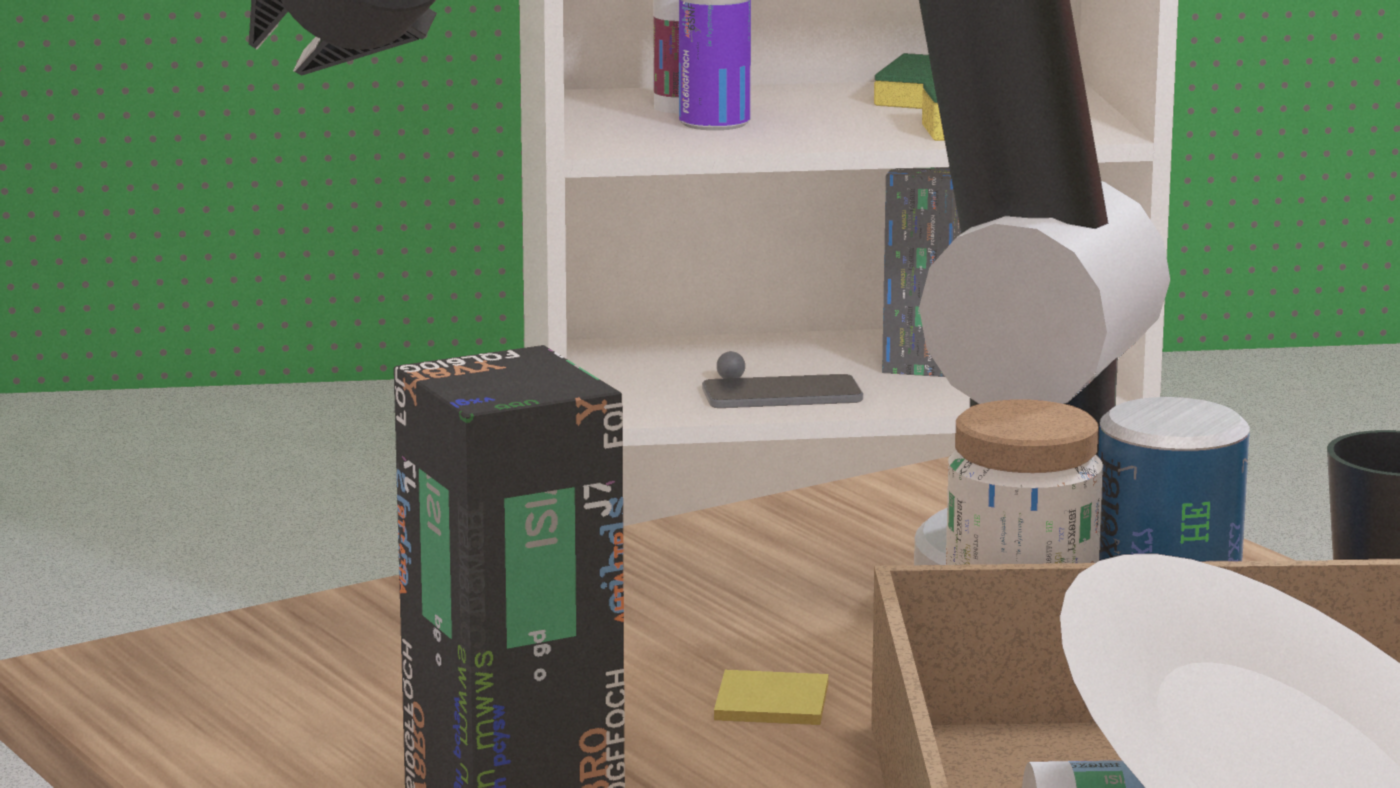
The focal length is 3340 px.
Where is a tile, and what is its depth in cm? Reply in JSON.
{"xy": [771, 697], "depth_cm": 147.8}
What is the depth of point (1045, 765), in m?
1.276
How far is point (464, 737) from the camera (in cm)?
131.6
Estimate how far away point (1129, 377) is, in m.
3.129
